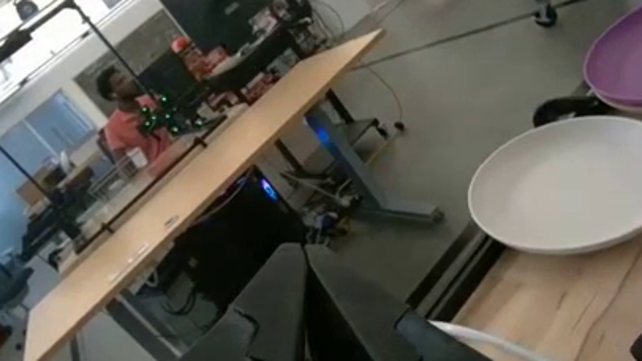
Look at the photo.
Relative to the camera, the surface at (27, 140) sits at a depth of 3.91 m.
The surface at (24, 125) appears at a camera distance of 3.89 m.
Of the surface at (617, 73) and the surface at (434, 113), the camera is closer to the surface at (617, 73).
